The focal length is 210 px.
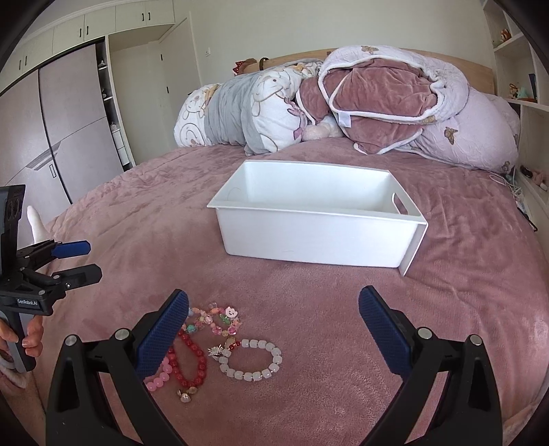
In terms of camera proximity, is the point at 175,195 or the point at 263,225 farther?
the point at 175,195

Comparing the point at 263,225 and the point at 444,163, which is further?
the point at 444,163

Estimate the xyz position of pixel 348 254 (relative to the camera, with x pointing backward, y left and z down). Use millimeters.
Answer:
(-284, -104, 37)

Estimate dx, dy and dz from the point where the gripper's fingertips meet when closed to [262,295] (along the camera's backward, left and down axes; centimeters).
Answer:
(-14.4, 1.7, 5.4)

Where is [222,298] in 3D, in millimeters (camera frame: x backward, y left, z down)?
(-271, 71, 96)

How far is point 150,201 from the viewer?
1.910ft

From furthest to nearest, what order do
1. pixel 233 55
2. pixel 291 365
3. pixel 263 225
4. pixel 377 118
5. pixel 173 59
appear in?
pixel 173 59 > pixel 233 55 > pixel 377 118 > pixel 263 225 > pixel 291 365

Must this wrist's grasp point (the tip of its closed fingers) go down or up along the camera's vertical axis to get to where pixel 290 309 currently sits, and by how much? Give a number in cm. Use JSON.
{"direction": "down", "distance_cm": 6.5}

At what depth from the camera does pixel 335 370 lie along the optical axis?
0.576 ft

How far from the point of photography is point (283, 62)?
112.8 cm

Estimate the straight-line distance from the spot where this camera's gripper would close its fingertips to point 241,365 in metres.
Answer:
0.139

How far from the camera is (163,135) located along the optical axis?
2504mm

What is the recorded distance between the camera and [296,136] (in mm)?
714

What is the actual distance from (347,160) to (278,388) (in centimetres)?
62.1

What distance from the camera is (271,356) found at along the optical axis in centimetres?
20.2

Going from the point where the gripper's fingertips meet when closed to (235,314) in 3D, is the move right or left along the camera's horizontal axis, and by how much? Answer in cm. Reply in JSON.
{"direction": "left", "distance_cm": 5.0}

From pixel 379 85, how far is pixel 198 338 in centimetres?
83.8

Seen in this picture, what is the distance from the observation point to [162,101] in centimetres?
226.8

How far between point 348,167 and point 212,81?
2.054 metres

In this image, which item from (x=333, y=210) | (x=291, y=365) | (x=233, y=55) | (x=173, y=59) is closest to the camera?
(x=291, y=365)

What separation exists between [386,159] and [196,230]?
0.643m

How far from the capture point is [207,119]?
1.034 meters

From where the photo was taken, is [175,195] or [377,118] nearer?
[175,195]

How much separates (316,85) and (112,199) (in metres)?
0.984

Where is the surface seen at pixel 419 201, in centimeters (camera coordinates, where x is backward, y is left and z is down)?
(-41.5, -34.6, -6.3)

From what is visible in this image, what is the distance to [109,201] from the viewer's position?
0.693 metres

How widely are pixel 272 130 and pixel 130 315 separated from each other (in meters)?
0.677
